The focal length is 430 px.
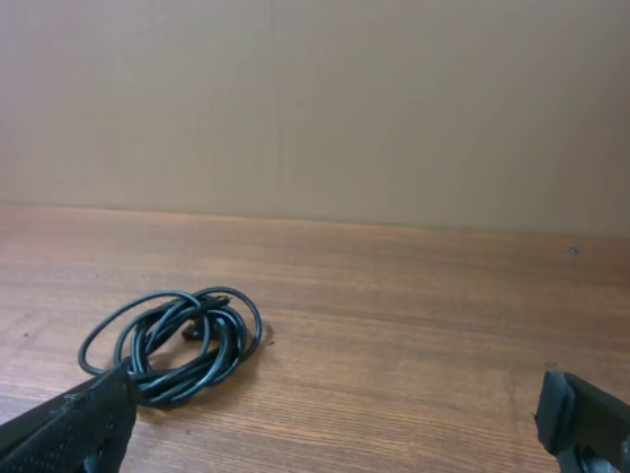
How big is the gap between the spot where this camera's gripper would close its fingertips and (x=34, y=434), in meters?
0.056

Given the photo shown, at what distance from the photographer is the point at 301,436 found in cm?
30.6

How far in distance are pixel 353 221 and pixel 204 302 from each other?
30.9cm

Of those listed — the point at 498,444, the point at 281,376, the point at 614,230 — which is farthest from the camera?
the point at 614,230

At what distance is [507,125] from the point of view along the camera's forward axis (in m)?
0.535

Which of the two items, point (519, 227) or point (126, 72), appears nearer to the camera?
point (519, 227)

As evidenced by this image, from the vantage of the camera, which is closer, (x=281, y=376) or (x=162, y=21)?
(x=281, y=376)

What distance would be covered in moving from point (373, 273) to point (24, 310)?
0.384 meters

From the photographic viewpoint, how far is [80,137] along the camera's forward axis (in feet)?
2.312

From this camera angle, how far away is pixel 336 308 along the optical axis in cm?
44.6

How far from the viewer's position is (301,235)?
0.609 metres

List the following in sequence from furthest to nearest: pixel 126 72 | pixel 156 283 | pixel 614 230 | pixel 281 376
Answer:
pixel 126 72
pixel 614 230
pixel 156 283
pixel 281 376

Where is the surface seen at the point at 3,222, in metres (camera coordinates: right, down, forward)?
(-0.496, -0.022, 0.709)

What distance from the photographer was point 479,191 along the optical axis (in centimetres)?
57.9

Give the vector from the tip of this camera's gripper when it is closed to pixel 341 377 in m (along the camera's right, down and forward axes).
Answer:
(0.017, 0.083, 0.261)

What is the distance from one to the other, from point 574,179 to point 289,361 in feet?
1.450

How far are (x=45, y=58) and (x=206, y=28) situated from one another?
27.0cm

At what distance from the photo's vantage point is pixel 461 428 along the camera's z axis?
0.301 meters

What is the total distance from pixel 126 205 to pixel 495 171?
590 millimetres

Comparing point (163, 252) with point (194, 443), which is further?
point (163, 252)

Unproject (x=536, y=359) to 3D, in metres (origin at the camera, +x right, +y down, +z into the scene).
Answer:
(0.194, 0.108, 0.359)

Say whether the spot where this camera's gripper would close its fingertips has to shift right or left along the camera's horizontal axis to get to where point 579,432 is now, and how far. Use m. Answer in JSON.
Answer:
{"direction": "right", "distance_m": 0.045}

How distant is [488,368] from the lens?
35.3 cm

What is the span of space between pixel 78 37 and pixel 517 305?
0.692m

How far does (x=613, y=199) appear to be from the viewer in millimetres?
537

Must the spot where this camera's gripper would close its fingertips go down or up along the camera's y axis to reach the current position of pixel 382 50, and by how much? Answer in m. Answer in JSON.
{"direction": "up", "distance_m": 0.272}

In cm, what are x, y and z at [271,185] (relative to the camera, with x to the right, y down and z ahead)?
(-6.5, -7.7, 65.7)
